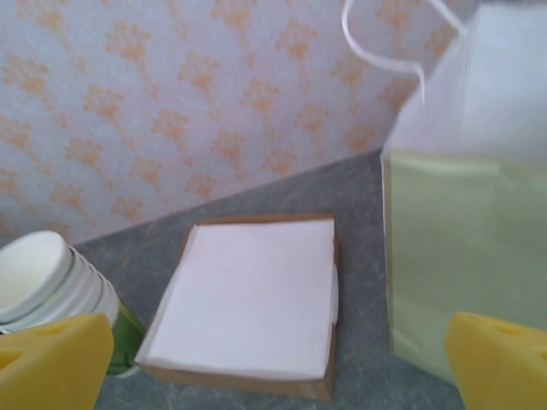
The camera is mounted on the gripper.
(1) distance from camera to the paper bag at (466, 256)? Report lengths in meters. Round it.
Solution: 0.20m
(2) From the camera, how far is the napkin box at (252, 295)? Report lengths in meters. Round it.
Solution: 0.39m
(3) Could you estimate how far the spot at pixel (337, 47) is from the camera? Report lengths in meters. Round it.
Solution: 0.47m
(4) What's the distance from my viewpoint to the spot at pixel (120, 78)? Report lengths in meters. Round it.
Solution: 0.45m
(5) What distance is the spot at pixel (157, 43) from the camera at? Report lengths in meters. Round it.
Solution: 0.43m
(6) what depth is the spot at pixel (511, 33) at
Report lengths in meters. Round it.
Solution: 0.28m
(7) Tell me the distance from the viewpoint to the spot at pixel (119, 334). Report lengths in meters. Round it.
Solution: 0.37m
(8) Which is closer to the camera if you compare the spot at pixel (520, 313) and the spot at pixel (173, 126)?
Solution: the spot at pixel (520, 313)
